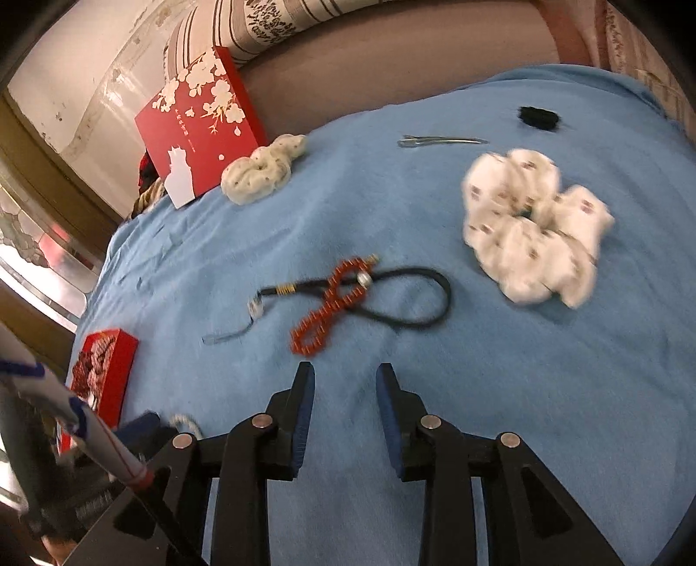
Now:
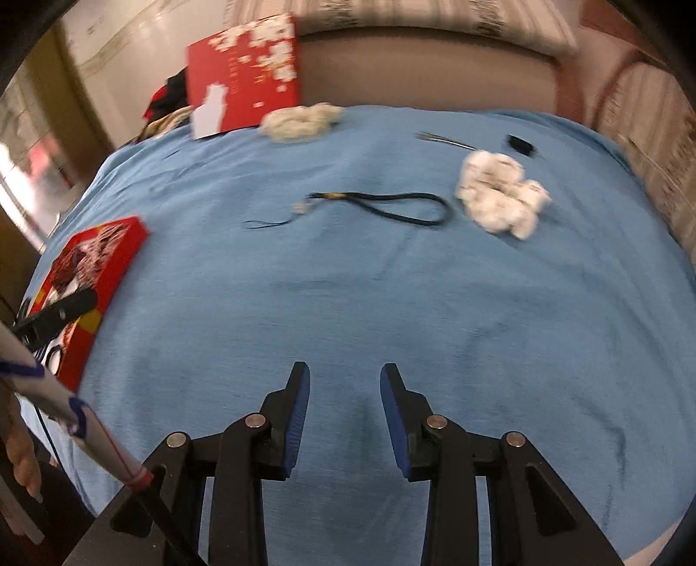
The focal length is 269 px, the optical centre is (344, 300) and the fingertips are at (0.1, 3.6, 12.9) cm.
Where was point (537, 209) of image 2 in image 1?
[595, 250]
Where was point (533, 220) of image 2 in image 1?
[590, 271]
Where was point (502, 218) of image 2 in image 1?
[541, 282]
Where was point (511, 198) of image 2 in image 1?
[551, 233]
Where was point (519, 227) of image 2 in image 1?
[569, 289]
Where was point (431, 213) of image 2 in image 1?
[425, 303]
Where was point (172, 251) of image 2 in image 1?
[157, 366]
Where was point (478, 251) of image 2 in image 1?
[507, 351]
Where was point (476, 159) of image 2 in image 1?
[484, 175]
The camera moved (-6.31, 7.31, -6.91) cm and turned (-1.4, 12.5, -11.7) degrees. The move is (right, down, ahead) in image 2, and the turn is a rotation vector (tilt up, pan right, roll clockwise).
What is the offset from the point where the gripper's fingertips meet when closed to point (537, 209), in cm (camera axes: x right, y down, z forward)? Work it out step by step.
Match in image 1: (595, 250)
Lens distortion: too large to triangulate
Depth by eye ≈ 17.4 cm
Right of the camera ≈ 16.3 cm
Down from the camera ≈ -7.7 cm
Offset = (right, down, depth) - fingertips = (16.3, -7.7, 17.4) - (0.1, 3.6, 12.9) = (16.2, -11.3, 4.5) cm
Between the fingers? no
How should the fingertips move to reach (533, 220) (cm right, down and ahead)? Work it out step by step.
Match in image 1: (590, 271)
Lens distortion: too large to triangulate
Depth by eye ≈ 17.6 cm
Right of the camera ≈ 15.8 cm
Down from the camera ≈ -6.7 cm
Offset = (right, down, depth) - fingertips = (15.8, -6.7, 17.6) - (0.1, 3.6, 12.9) = (15.7, -10.3, 4.7) cm
Between the fingers? no
